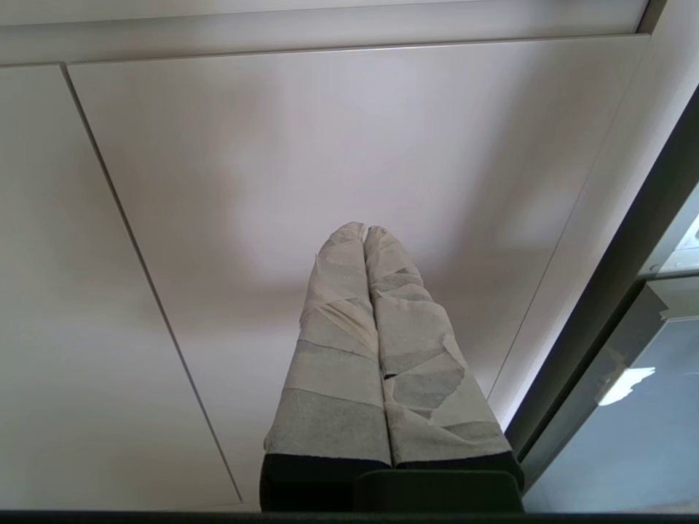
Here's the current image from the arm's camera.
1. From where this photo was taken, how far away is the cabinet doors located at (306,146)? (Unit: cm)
About 39.3 centimetres.
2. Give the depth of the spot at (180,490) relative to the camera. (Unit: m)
I'd say 0.969 metres.
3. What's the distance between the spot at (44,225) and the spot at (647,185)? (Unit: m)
I get 0.604 metres.
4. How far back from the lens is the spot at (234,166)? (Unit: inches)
I'd say 15.6 inches.
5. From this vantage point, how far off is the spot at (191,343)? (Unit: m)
It's 0.576 metres away.
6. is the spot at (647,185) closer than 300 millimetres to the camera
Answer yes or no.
no
